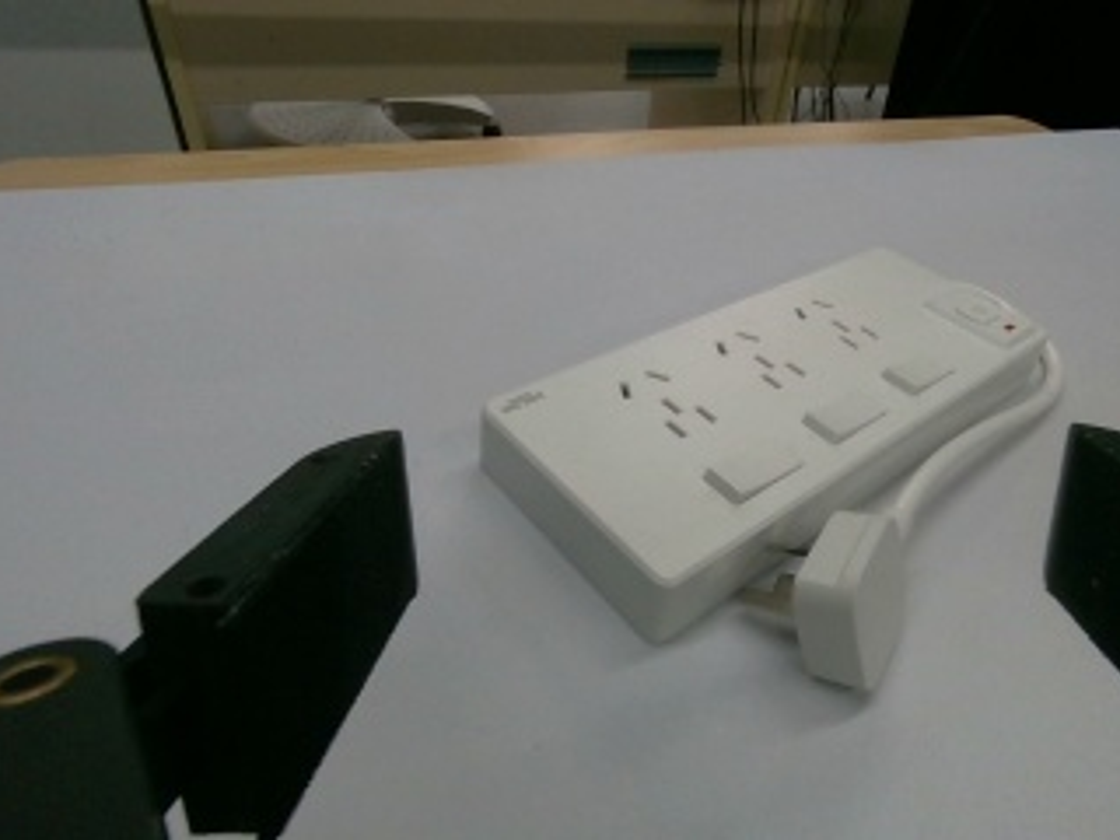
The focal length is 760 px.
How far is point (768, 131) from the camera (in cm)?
59.5
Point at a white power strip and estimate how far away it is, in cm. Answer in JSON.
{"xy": [680, 456], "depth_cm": 22.2}
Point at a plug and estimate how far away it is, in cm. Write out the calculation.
Location: (852, 579)
Endpoints: (847, 512), (847, 684)
Size in pixels = 684 - 512 = 172 px
True size ≈ 4.3 cm
Depth = focal length * true size / size in pixels = 760 * 4.3 / 172 = 19.0 cm
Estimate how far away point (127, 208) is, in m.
0.352
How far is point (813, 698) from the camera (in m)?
0.194
